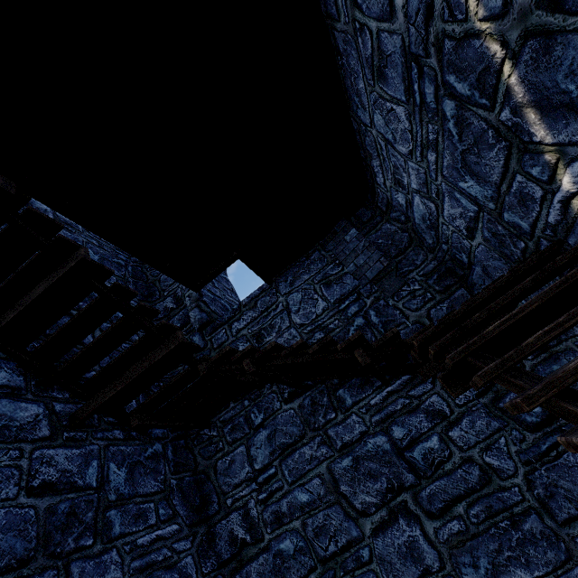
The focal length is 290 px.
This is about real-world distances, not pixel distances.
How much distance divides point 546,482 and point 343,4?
5946 mm

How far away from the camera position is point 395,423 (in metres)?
4.40

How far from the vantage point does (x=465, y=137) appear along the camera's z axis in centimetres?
283

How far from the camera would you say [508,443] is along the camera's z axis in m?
3.78

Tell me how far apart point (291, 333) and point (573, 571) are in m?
4.58

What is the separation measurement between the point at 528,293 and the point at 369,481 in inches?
134

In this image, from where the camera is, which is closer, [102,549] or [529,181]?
[529,181]

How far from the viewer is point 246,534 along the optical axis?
4.64 m

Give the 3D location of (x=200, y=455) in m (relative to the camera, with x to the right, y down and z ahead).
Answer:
(-1.66, 3.14, 5.45)

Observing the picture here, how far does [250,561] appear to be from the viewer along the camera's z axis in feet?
14.6

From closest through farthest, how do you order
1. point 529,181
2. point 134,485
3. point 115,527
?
point 529,181 < point 115,527 < point 134,485

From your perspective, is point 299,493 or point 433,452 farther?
point 299,493

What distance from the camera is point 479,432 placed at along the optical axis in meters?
3.95

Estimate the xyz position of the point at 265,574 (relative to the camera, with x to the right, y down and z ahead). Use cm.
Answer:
(-36, 426, 431)

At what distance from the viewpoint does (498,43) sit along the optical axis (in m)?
2.00

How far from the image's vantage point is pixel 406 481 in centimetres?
405

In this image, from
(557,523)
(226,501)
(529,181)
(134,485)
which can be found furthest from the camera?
(226,501)

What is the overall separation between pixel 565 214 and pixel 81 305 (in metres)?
7.31

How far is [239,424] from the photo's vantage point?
5.44 meters

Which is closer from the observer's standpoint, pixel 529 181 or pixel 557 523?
pixel 529 181

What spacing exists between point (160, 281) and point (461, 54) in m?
7.89

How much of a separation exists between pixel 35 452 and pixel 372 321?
509 cm

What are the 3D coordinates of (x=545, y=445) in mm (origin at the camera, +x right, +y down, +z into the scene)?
(3217, 1969, 3631)
